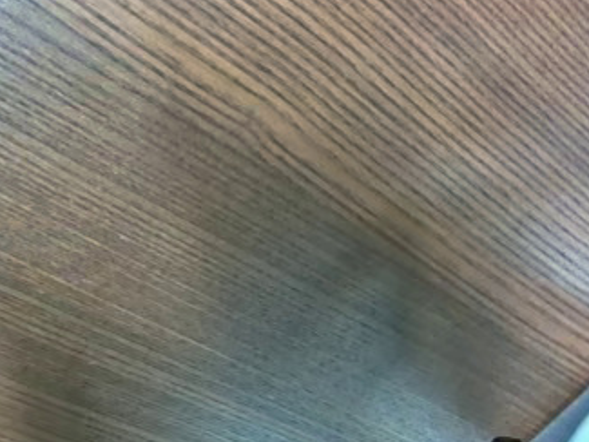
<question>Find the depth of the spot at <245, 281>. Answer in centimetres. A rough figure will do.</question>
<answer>~17 centimetres</answer>
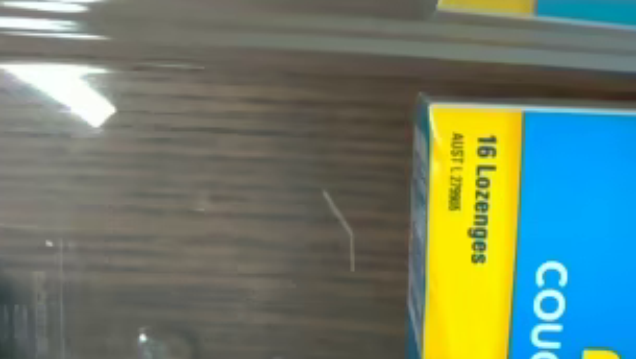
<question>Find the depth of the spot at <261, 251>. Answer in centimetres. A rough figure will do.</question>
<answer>~13 centimetres</answer>
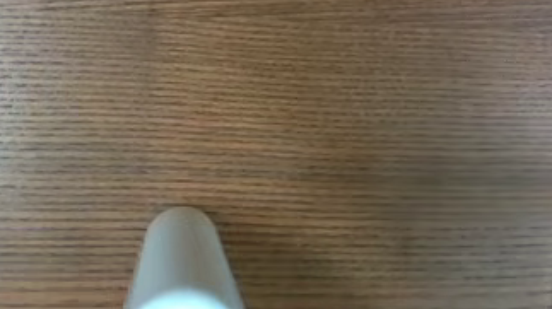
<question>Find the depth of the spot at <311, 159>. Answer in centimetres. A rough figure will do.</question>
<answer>~19 centimetres</answer>
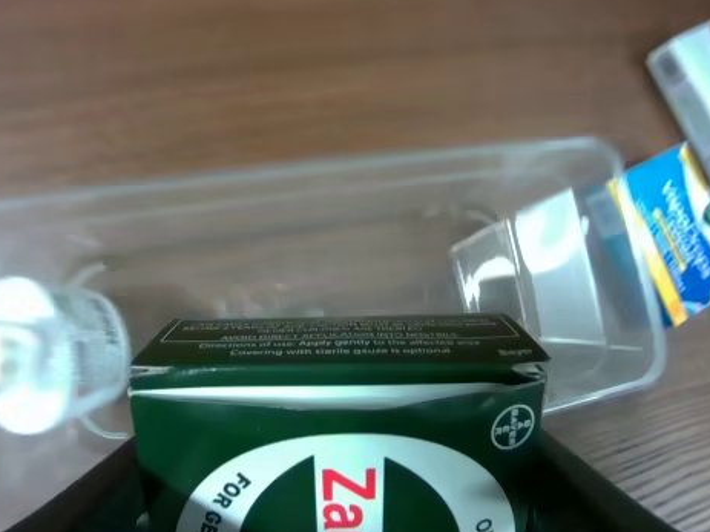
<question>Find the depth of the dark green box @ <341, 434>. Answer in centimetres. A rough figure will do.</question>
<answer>~7 centimetres</answer>
